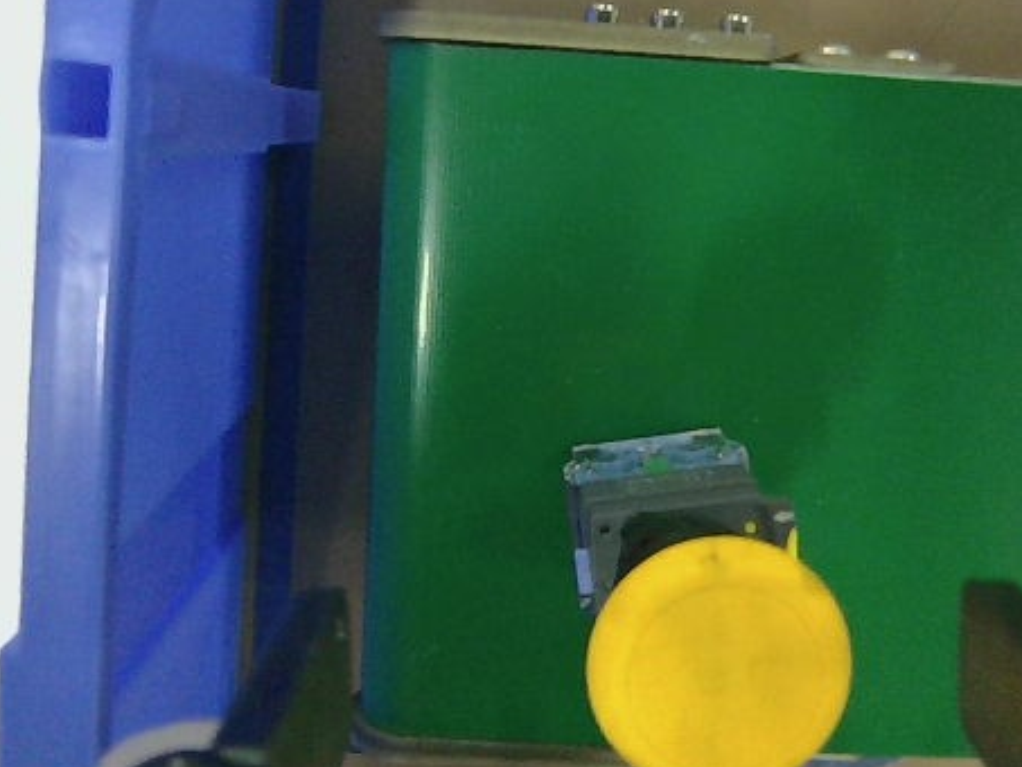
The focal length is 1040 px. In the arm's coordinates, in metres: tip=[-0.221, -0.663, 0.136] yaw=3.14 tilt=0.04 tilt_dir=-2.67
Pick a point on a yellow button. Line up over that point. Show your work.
Yellow button: at (711, 641)
Going straight down, the gripper lands at: (646, 617)
Gap right in the picture ≈ 0.010 m
Gap up in the picture ≈ -0.002 m
Picture right, in the arm's axes = (cos(yaw), sin(yaw)) = (cos(3.14), sin(3.14)) = (-1.000, 0.002)
Picture up, in the arm's axes = (-sin(yaw), cos(yaw)) = (-0.002, -1.000)
Move = gap right × picture right + gap up × picture up = 0.010 × (-1.000, 0.002) + (-0.002) × (-0.002, -1.000) = (-0.010, 0.002) m
Goal = tip + move = (-0.221, -0.663) + (-0.010, 0.002) = (-0.231, -0.661) m
Distance to move = √((-0.010)² + 0.002²) = 0.010 m
Lined up to begin with (within 0.02 m)? 0.010 < 0.02, so yes
